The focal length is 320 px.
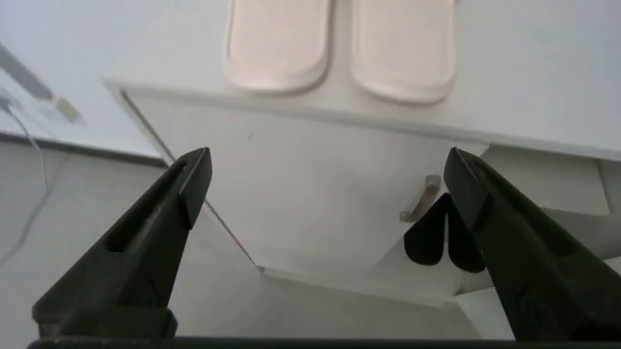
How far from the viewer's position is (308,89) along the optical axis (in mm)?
239

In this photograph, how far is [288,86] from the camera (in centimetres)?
23.4

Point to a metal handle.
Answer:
(422, 200)

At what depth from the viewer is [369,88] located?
23.3cm

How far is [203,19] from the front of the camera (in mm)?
278

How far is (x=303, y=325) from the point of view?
807mm

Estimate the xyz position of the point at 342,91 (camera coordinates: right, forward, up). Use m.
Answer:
(0.025, 0.239, 0.061)

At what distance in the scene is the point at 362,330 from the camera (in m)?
0.799

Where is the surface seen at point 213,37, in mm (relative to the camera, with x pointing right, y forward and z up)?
(-79, 266, 114)

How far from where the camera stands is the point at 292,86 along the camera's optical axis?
9.23 inches

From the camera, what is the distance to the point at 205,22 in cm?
27.6

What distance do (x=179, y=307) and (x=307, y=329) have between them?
0.342 meters
